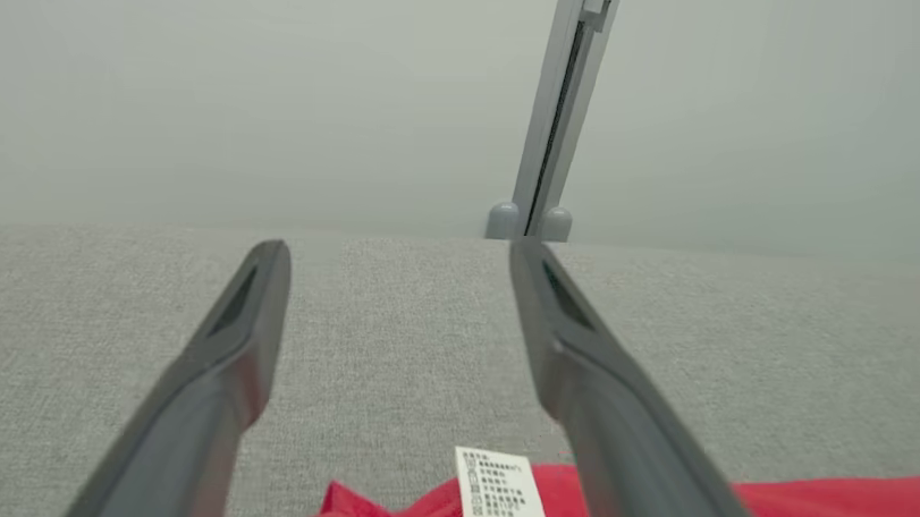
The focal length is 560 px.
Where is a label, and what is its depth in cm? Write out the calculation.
Position in the image: (499, 498)
Edges: (462, 503), (538, 494)
Size in pixels = sqrt((538 - 462)**2 + (503 - 494)**2) = 77 px
True size ~ 2.5 cm
Depth = focal length * true size / size in pixels = 560 * 2.5 / 77 = 18.2 cm
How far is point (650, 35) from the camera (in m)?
0.651
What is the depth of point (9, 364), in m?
0.251
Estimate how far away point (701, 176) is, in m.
0.746
